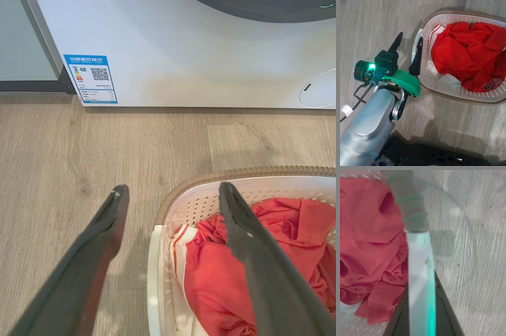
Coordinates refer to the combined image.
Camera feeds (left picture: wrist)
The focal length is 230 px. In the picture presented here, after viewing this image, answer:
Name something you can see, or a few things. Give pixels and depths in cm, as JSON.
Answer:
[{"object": "blue label", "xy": [90, 79], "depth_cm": 39.2}, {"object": "white washing machine", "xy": [210, 47], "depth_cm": 33.2}]

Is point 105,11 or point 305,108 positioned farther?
point 305,108

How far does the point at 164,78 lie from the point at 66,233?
30.7cm

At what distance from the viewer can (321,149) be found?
18.13 inches

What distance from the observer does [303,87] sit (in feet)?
1.343

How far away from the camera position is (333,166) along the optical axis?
444mm

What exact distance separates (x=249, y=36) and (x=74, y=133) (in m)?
0.360

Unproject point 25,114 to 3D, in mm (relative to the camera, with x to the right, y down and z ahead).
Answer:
(-299, -112, 488)

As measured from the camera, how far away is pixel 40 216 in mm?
396

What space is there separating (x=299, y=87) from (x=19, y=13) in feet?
1.516

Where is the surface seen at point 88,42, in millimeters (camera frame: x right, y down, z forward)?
(-114, -180, 327)

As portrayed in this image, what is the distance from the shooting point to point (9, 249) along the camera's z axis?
1.220ft

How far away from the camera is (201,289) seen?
28.7 cm

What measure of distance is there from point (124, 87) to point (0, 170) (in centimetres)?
27.7

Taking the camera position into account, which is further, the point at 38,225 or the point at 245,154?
the point at 245,154

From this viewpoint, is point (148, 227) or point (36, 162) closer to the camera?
point (148, 227)

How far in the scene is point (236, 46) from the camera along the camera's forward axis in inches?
12.98

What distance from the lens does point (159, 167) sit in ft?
1.428
